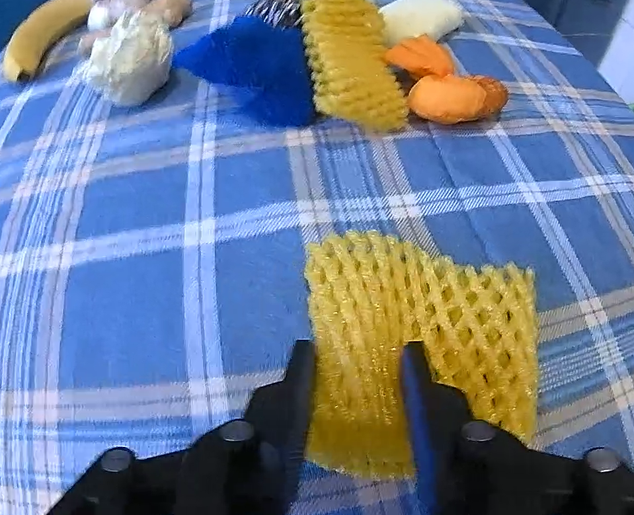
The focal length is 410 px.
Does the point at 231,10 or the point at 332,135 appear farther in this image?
the point at 231,10

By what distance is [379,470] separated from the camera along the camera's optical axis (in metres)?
0.107

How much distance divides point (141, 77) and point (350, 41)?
0.111 m

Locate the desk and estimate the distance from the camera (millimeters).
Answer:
(108, 259), 156 millimeters

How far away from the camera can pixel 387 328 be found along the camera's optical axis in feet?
0.390

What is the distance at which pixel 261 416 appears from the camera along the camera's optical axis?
90 mm

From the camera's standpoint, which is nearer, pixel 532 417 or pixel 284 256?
pixel 532 417

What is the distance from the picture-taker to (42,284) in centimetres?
14.9

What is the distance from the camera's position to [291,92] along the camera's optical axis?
180 mm

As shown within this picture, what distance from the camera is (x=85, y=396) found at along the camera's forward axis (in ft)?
0.410

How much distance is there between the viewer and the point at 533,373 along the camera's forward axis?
11.2 centimetres

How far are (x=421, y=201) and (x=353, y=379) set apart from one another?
0.299 feet

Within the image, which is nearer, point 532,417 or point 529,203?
point 532,417

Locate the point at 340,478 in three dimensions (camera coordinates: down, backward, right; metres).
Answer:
(0.069, -0.113, 0.006)

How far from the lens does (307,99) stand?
185mm

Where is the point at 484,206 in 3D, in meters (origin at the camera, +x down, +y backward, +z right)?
(-0.023, -0.171, 0.074)

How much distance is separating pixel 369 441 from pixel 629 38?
146.7 cm

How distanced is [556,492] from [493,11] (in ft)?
1.239
